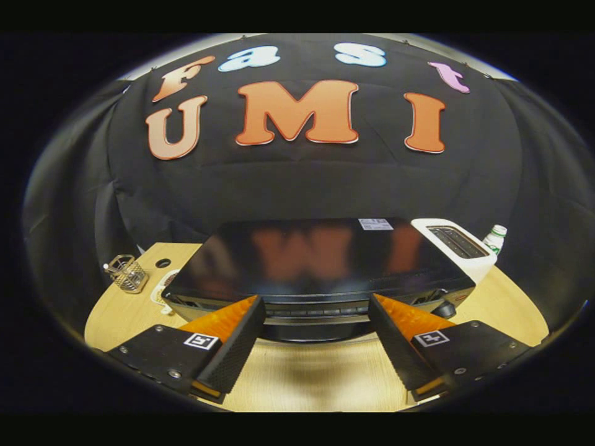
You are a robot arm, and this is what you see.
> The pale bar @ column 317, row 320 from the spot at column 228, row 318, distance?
9.4 centimetres
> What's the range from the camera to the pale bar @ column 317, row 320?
17.2 centimetres
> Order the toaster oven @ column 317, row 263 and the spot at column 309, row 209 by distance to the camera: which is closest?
The toaster oven @ column 317, row 263
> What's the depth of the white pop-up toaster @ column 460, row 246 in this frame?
31.8 centimetres
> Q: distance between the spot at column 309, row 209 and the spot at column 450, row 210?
54.7 centimetres
